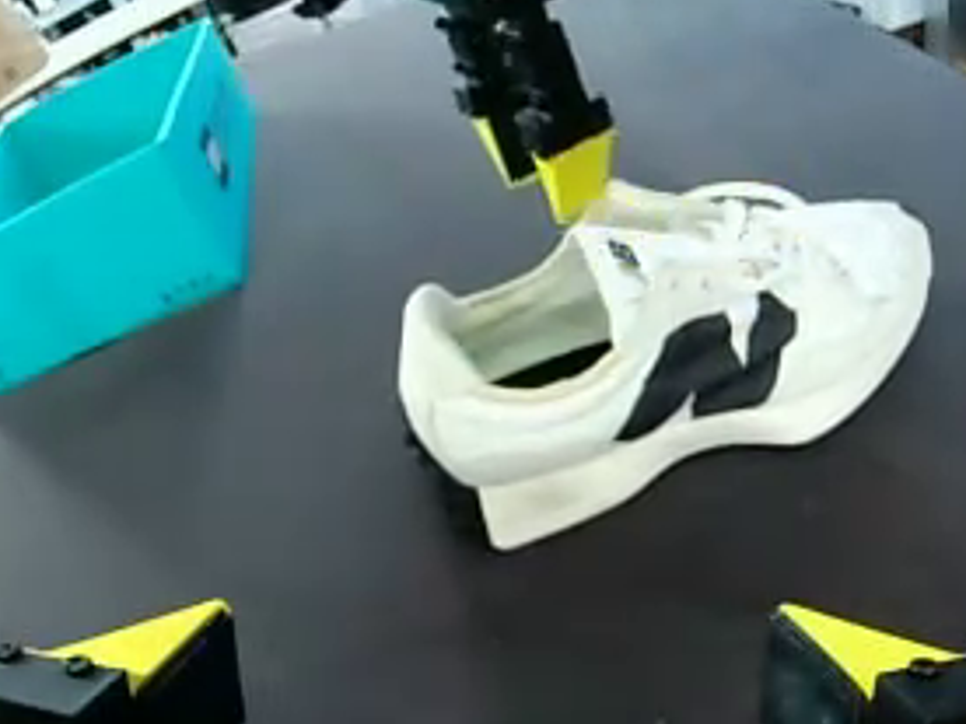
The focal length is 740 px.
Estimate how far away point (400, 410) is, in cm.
42.7
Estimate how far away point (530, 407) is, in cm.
29.8
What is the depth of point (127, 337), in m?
0.559
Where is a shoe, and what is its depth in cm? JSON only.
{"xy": [729, 316], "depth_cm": 30.6}
